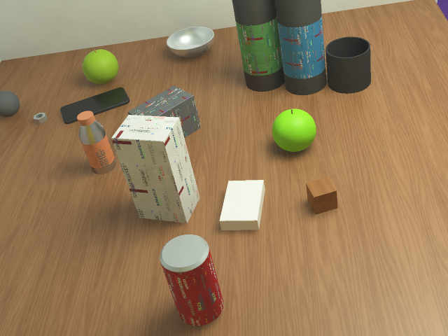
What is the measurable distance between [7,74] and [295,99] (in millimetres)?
793

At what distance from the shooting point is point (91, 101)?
1344 mm

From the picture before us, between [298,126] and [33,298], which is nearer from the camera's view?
[33,298]

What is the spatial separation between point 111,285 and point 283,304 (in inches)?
10.57

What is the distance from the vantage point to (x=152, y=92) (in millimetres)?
1348

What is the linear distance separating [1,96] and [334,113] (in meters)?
0.740

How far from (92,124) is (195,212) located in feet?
0.850

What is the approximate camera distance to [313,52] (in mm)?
1173

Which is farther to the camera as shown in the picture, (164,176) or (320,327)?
(164,176)

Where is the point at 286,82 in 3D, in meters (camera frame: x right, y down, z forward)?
(0.132, -0.180, 1.241)

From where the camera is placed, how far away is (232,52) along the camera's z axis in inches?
56.30

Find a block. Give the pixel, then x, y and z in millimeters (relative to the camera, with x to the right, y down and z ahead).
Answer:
(321,195), at (154, 44, 932)

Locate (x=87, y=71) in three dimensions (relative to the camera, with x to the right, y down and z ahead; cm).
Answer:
(-31.7, -22.4, 137.4)

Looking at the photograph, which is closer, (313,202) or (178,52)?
(313,202)

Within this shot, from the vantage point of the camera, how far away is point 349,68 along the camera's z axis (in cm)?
117.1

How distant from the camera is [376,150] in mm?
1054

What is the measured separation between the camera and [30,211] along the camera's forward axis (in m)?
1.084

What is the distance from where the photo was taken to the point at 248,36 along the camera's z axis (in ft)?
3.911

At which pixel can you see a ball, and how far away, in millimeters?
(8, 103), 1333 millimeters
